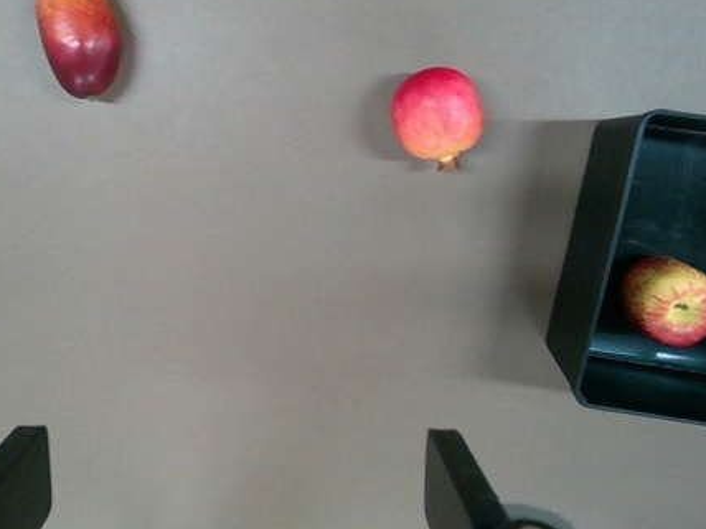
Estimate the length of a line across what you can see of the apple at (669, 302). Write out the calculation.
True size ~ 6.9 cm
Edge pixels: (652, 338), (689, 264)
Size in pixels = sqrt((689 - 652)**2 + (338 - 264)**2) = 83 px
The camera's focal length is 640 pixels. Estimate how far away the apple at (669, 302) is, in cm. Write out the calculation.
Distance from the camera = focal length * true size / size in pixels = 640 * 6.9 / 83 = 53.2 cm
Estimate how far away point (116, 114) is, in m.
0.604
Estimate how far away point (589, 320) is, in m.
0.508
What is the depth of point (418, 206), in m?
0.598
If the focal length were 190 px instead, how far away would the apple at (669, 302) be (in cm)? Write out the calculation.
Distance from the camera = focal length * true size / size in pixels = 190 * 6.9 / 83 = 15.8 cm
